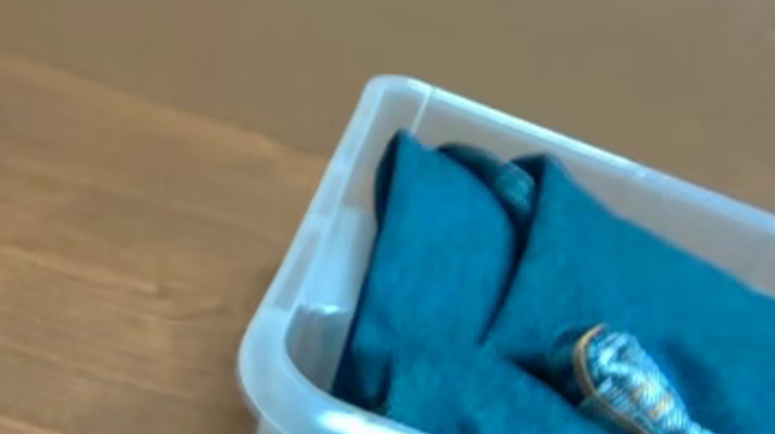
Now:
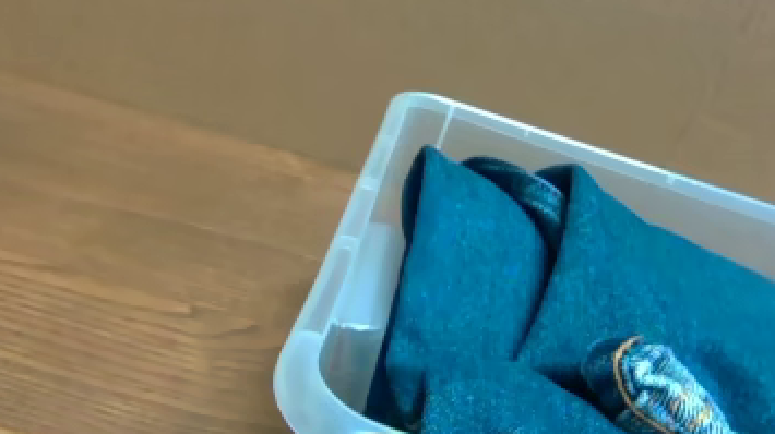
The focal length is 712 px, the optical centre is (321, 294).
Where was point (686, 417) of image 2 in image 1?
[648, 405]
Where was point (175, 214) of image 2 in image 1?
[146, 192]
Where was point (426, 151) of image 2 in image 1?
[401, 135]
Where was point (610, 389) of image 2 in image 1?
[573, 376]
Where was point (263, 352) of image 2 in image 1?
[229, 332]
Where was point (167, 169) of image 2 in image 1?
[138, 145]
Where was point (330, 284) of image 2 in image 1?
[298, 266]
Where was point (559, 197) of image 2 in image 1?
[532, 186]
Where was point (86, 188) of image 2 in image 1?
[55, 162]
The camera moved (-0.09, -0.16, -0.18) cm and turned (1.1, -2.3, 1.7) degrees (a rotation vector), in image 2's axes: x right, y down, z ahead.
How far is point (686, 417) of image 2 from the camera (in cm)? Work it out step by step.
In image 1: (648, 405)
Lens distortion: small
Corrected for the turn = (648, 405) rotated by (-1.1, 2.3, -1.7) degrees = (688, 411)
Shift in y = 411 - 417 = -6 px, too small to triangulate
Depth: about 17.6 cm
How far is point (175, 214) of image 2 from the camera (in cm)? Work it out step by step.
In image 1: (146, 192)
Lens distortion: small
Corrected for the turn = (146, 192) rotated by (-1.1, 2.3, -1.7) degrees = (174, 212)
Shift in y = 212 - 214 = -2 px, too small to triangulate
Depth: about 48.6 cm
